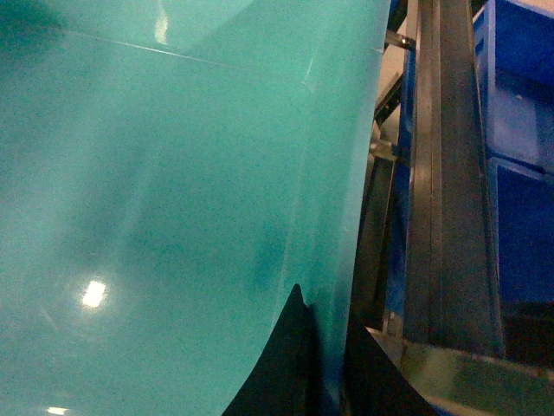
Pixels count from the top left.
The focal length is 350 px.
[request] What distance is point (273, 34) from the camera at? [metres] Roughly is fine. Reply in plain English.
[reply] In camera coordinates, point (273, 34) has a depth of 0.18 metres.
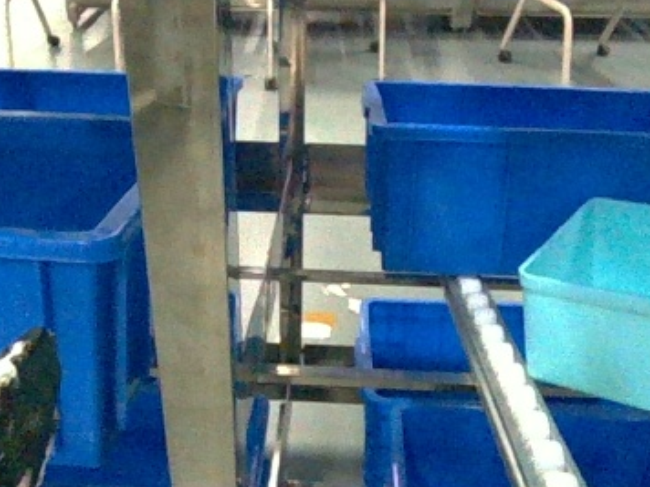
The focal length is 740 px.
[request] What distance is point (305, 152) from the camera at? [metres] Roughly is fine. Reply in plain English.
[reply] In camera coordinates, point (305, 152) has a depth of 1.13 metres.
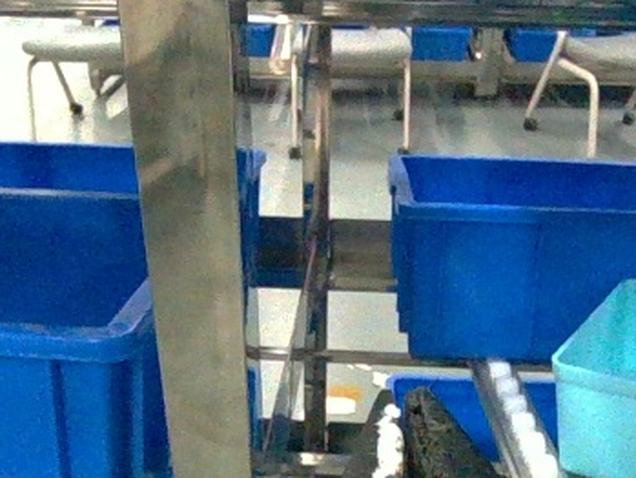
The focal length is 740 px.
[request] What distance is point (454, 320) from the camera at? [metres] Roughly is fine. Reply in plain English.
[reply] In camera coordinates, point (454, 320) has a depth of 0.80 metres.
